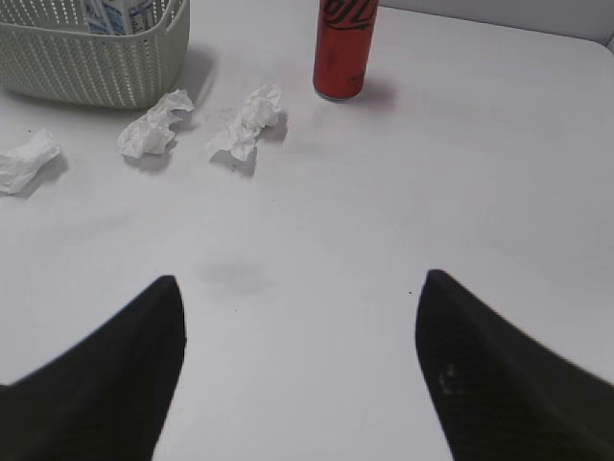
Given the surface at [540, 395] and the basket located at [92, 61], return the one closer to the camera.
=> the surface at [540, 395]
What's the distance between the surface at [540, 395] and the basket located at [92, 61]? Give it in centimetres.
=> 43.4 centimetres
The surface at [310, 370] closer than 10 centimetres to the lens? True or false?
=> false
